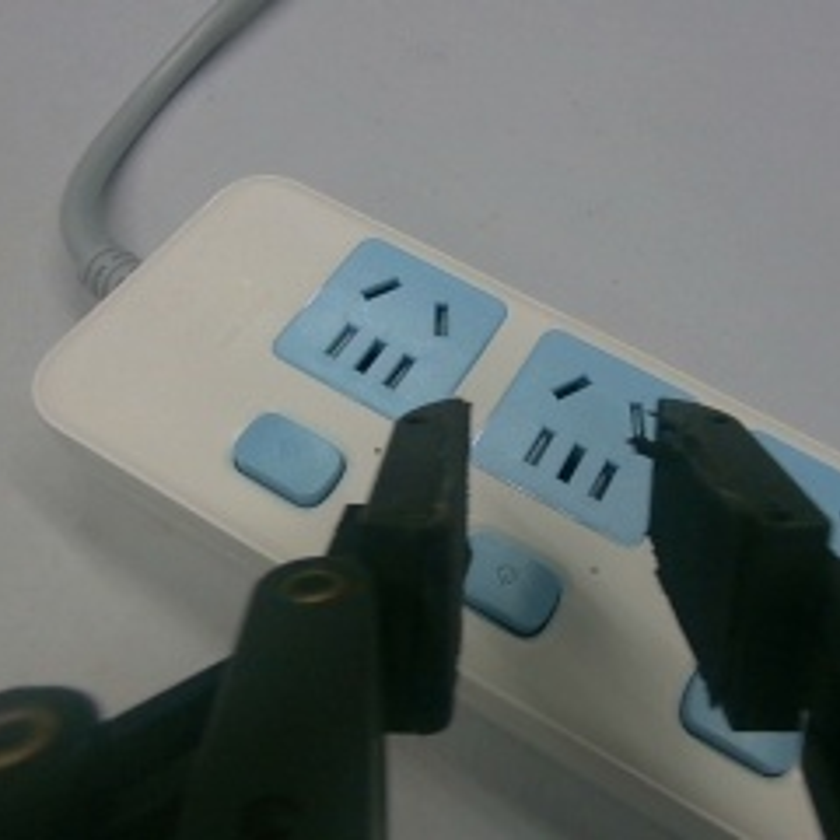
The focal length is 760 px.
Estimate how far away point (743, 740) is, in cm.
11.4
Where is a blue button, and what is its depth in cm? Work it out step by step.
Position in the image: (509, 586)
Edges: (491, 618), (527, 546)
Size in the image = √((527 − 491)² + (618 − 546)²) = 80 px
Actual size ≈ 1.3 cm
Depth = focal length × actual size / size in the image = 760 × 1.3 / 80 = 12.3 cm
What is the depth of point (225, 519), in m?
0.125
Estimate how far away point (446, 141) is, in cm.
21.6
